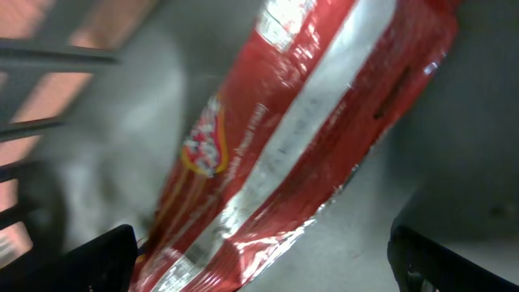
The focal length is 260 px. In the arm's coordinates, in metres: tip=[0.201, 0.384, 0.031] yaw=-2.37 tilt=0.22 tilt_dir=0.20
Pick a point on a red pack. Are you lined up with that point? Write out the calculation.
Red pack: at (339, 57)
Spot straight below the gripper: (259, 238)
Offset right in the picture ≈ 0.022 m
Offset up in the picture ≈ 0.062 m
Picture right, in the arm's axes = (cos(yaw), sin(yaw)) = (cos(-2.37), sin(-2.37)) = (-0.717, -0.697)
Picture up, in the arm's axes = (-sin(yaw), cos(yaw)) = (0.697, -0.717)
Move = offset right * picture right + offset up * picture up = 0.022 * (-0.717, -0.697) + 0.062 * (0.697, -0.717) = (0.027, -0.060) m
New position = tip + move = (0.201, 0.384) + (0.027, -0.060) = (0.228, 0.324) m
Length of the move = sqrt(0.027^2 + (-0.060)^2) = 0.066 m
Lined up (within 0.02 m)? 0.066 >= 0.02, so no
